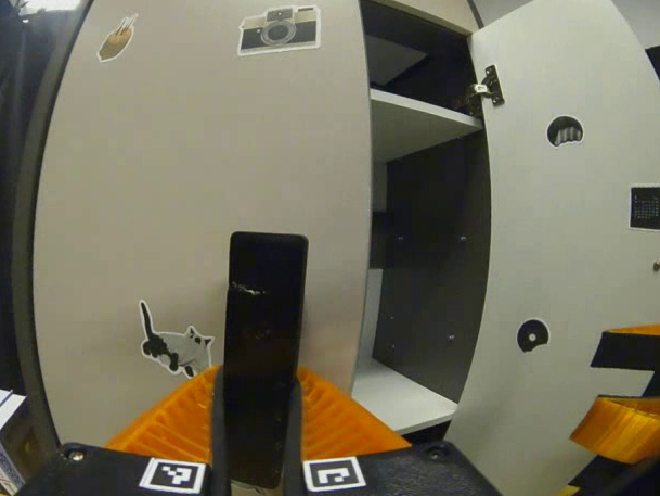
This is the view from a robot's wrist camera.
Work out which of the surface at (337, 101) and the surface at (418, 268) is closer to the camera.
Answer: the surface at (337, 101)
I want to know how far the surface at (377, 135) is from the camera. Roughly is fine. Don't use digits.
Answer: fifty centimetres
Give an estimate of the distance between the surface at (56, 22) and the surface at (377, 135). Roughly is fine. Don't use digits.
Answer: ninety-nine centimetres
Which is nearer in depth, the surface at (242, 408) or the surface at (56, 22)?
Answer: the surface at (242, 408)
Find the distance between the surface at (410, 223) and the camera. Roughly is fine. Don't use digits.
Answer: sixty-two centimetres
Between the surface at (337, 101) and the surface at (410, 223), how far is it? Roughly is fine. Don't use digits.
Answer: forty-seven centimetres
